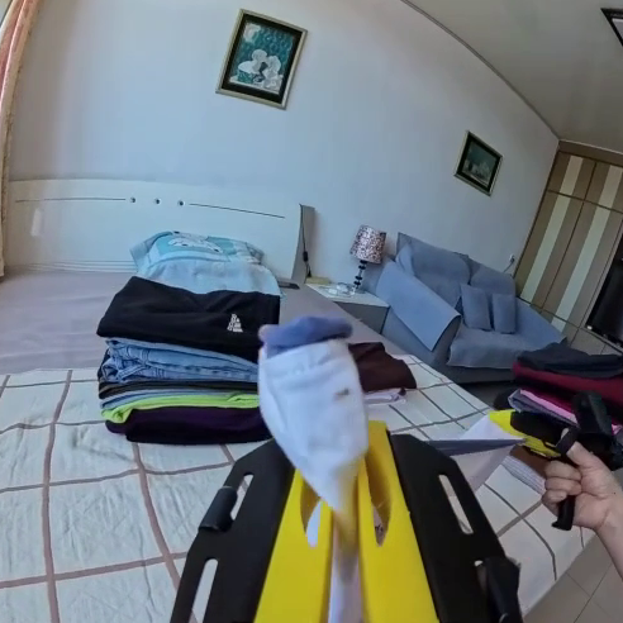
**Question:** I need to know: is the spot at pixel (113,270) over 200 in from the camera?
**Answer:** No.

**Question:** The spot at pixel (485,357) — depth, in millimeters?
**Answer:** 2737 mm.

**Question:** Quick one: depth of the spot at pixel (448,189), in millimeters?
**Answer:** 3235 mm.

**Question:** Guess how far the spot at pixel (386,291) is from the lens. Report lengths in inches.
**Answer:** 112.2 in.

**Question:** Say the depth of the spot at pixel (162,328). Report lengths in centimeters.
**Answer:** 66.7 cm.

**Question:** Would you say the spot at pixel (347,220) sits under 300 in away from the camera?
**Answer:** Yes.

